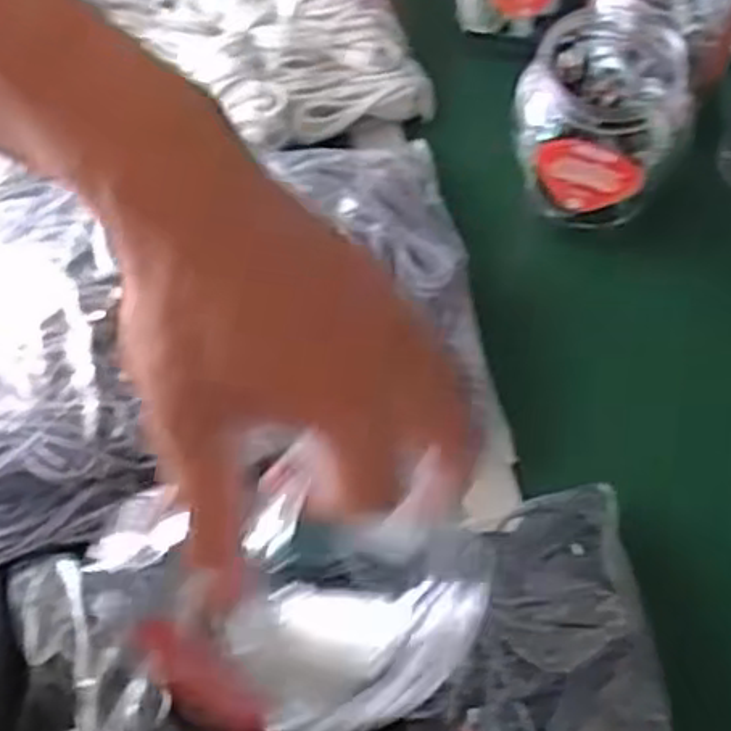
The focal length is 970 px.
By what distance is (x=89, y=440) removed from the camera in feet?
2.01

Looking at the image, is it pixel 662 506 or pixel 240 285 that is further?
pixel 662 506

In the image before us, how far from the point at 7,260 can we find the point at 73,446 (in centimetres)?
15.4

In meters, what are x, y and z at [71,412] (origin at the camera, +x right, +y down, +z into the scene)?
(-0.181, 0.029, 0.612)

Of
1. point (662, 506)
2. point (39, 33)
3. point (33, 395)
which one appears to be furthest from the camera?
point (662, 506)

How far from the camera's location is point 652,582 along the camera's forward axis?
68.4 cm

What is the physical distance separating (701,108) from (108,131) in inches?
20.87

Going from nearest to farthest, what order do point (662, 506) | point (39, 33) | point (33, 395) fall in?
point (39, 33), point (33, 395), point (662, 506)

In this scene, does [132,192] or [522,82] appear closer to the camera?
[132,192]

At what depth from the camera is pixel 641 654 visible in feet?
1.74

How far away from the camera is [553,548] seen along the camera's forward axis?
56.2 centimetres

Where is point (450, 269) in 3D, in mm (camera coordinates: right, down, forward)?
(58, -66, 659)

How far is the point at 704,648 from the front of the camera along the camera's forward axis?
0.66 meters

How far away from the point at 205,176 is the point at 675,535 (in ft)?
1.62

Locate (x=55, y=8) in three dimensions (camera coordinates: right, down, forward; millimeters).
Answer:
(-100, -116, 315)

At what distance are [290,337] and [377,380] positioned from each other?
33 mm

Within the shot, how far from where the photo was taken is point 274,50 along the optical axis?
73.9cm

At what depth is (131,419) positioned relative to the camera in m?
0.61

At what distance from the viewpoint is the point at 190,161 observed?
12.58 inches

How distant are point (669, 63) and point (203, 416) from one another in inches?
17.52

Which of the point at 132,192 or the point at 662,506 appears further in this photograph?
the point at 662,506

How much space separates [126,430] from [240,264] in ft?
1.07

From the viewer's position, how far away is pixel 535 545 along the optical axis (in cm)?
56.4
